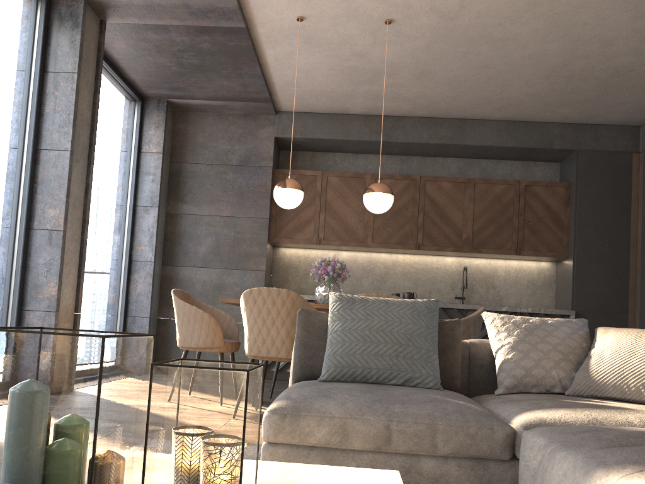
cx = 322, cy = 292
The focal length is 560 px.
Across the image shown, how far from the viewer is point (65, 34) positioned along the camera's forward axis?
420 cm

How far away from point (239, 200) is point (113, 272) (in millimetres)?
1597

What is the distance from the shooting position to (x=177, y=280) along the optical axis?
6322 mm

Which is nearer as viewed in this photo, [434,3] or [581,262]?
[434,3]

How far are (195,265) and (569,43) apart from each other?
4261 millimetres

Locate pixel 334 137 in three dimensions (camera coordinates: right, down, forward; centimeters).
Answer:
(13, -178, 634)

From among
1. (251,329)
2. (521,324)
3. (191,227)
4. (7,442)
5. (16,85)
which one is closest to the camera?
(7,442)

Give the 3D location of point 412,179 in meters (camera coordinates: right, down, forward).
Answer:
(1.03, -1.31, 6.40)

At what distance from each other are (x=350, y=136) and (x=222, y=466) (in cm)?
590

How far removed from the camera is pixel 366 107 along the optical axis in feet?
20.1

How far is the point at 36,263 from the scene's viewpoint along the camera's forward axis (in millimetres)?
4097

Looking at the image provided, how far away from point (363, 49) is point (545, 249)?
3.06 metres

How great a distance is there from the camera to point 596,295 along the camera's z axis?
6065 millimetres

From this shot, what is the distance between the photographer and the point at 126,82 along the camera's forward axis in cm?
565

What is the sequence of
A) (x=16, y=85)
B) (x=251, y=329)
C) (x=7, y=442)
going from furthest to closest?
(x=16, y=85) → (x=251, y=329) → (x=7, y=442)

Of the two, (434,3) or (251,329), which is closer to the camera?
(251,329)

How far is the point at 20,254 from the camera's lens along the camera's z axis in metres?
4.05

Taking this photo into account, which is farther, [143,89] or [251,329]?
[143,89]

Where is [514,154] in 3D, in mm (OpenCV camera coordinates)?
(2249, -1616, 6501)

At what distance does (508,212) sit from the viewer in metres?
6.33

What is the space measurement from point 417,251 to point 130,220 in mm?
3232

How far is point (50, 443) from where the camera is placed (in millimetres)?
740

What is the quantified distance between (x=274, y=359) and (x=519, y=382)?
158cm
